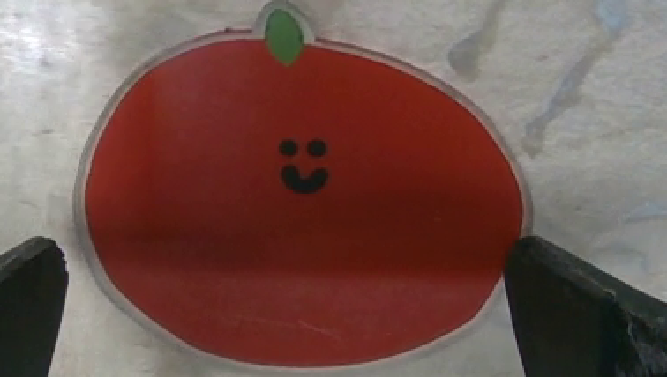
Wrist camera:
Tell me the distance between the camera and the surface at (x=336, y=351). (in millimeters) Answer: 170
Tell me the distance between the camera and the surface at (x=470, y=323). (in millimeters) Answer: 168
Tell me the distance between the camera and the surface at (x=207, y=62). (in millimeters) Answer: 135
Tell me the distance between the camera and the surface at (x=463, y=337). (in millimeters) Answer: 170
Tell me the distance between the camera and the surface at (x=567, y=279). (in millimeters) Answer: 122
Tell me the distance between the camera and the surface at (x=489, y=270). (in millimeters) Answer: 159
